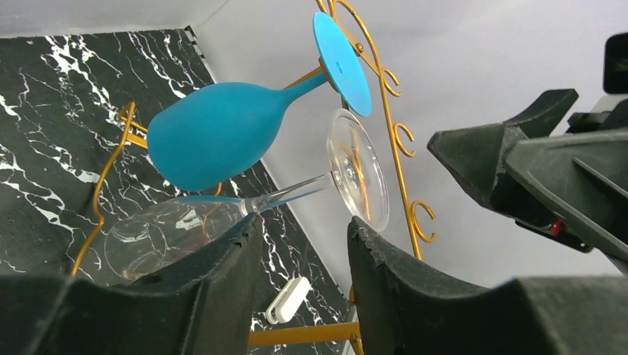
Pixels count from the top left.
Query: Where is the blue goblet located at (212,133) left-right relative to the gripper fingers, and how far? I need it in m.
Result: left 0.067
Query: After a 0.23 m push forward along its pointing axis, is the end effector still shy of the blue goblet located at (212,133)? Yes or no?
Result: No
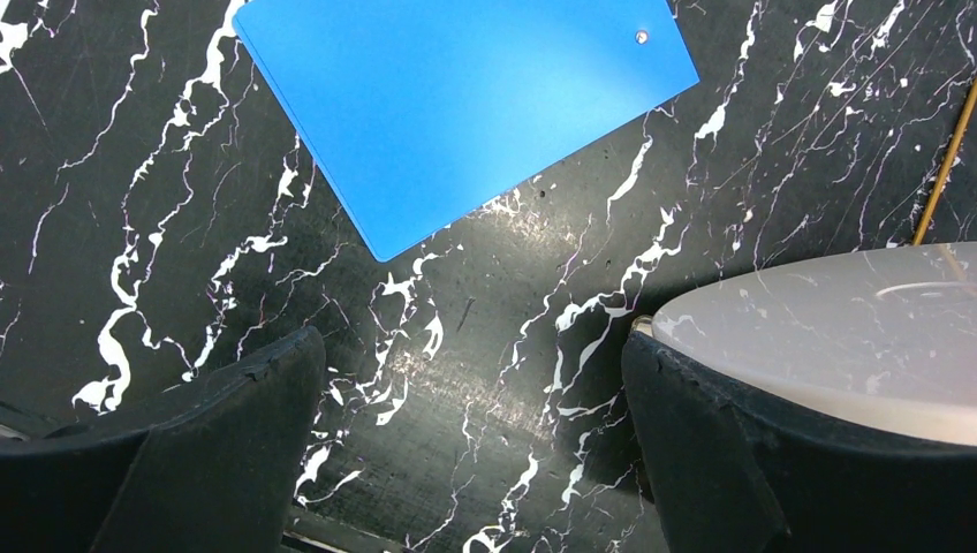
Query: Where is the blue clipboard located at (442,95) left-right relative to the gripper fingers, and how far? I need it in m.
Result: left 0.019
Query: After a 0.37 m push forward along its pointing axis, is the end effector still shy of the blue clipboard located at (442,95)? Yes or no?
Result: No
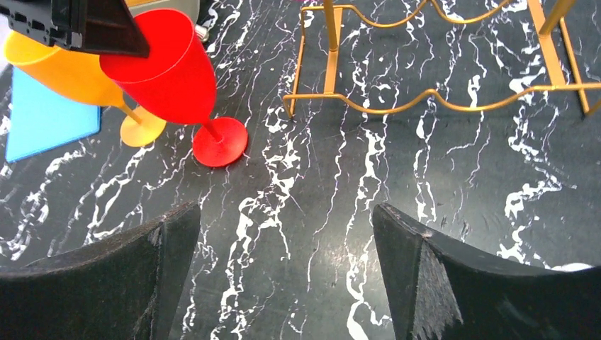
Query: Where is the yellow goblet located at (63,69) left-right relative to the gripper fingers, and how far? I need it in m.
Result: left 0.229
Query: After a 0.4 m push forward along its pointing axis, is the end effector still shy of the yellow goblet located at (63,69)? Yes or no?
Result: No
